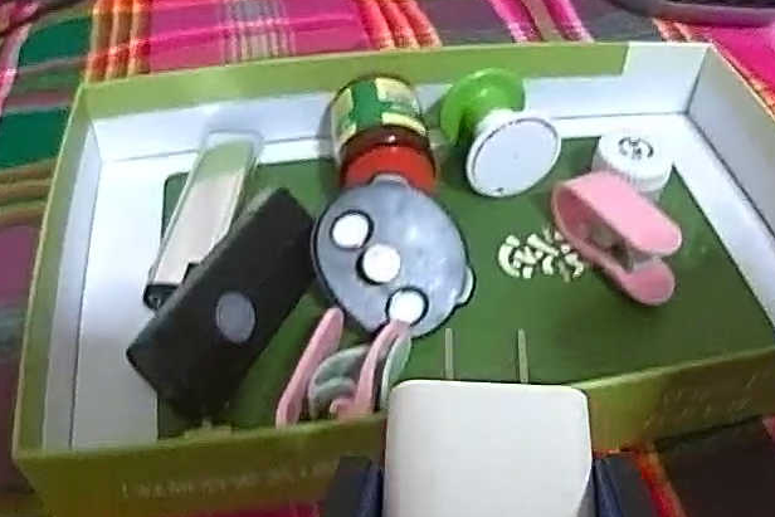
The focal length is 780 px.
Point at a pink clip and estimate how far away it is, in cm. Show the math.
Position in the image: (614, 235)
Edges: (563, 182), (675, 282)
Apparent size = √((675 − 563)² + (282 − 182)²) = 150 px
True size ≈ 4.7 cm
Distance = focal length × true size / apparent size = 780 × 4.7 / 150 = 24.4 cm
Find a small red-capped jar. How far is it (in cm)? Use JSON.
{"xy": [381, 135], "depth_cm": 23.2}
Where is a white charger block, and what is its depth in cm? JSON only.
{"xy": [488, 506], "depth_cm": 11.0}
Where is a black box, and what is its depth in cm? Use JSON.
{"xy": [218, 323], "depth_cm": 18.7}
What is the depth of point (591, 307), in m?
0.234
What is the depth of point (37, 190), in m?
0.245
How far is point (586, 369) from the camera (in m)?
0.218
